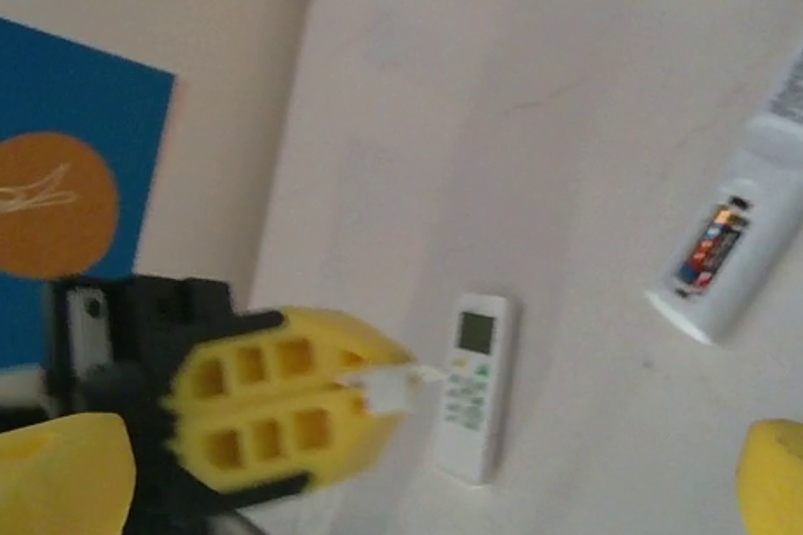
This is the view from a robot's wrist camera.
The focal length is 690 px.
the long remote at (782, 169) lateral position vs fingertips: 17.6 centimeters to the right
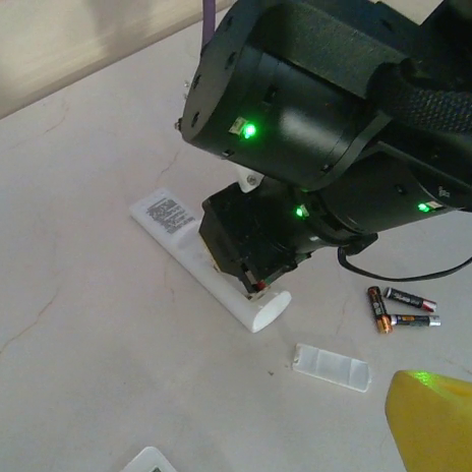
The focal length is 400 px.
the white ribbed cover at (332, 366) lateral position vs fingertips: 12.2 centimeters to the right
